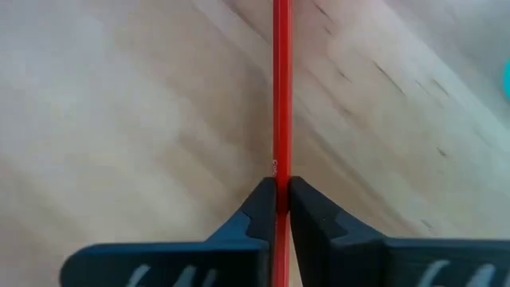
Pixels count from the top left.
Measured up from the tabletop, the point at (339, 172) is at 0.0in.
